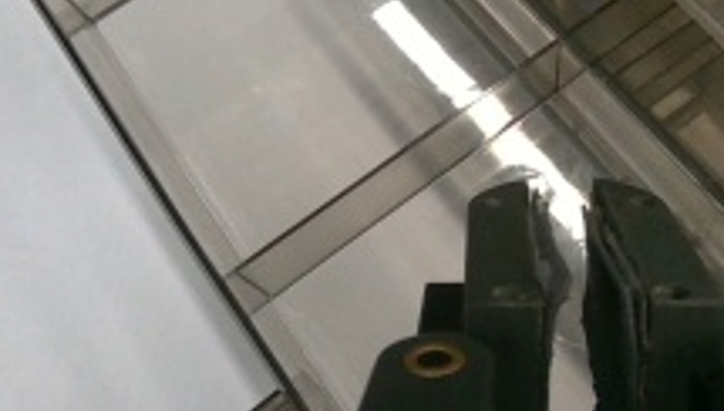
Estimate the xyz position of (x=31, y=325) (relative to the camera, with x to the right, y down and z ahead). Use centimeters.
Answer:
(-8.7, 3.2, 21.6)

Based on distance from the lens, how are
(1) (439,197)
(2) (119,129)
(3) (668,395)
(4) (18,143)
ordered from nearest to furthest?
1. (3) (668,395)
2. (2) (119,129)
3. (1) (439,197)
4. (4) (18,143)

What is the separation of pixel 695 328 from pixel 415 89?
0.521 feet

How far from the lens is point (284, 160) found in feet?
0.723

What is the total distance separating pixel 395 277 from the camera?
20.2cm

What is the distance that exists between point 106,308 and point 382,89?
9.8 cm

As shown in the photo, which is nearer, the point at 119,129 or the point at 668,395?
the point at 668,395

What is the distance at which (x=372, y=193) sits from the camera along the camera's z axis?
0.406 ft

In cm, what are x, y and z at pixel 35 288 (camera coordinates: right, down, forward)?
(-8.8, 2.3, 22.0)

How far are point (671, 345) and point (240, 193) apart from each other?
16.3cm

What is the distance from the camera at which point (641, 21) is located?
0.139 m

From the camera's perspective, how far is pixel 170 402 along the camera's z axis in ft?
0.661

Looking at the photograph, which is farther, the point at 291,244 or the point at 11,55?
the point at 11,55

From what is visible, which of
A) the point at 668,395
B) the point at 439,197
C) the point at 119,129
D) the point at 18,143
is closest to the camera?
the point at 668,395

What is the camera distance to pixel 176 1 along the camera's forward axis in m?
0.246

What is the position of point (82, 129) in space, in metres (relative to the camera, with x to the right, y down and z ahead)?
(-0.081, -0.023, 0.235)

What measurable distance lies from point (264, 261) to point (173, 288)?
0.324 ft

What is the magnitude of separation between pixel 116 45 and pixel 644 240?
0.661ft

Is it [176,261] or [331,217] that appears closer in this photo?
[331,217]

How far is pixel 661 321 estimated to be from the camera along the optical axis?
0.071 m

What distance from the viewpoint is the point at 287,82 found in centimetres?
22.9

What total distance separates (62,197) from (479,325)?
179mm

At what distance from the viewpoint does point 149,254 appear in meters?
0.217
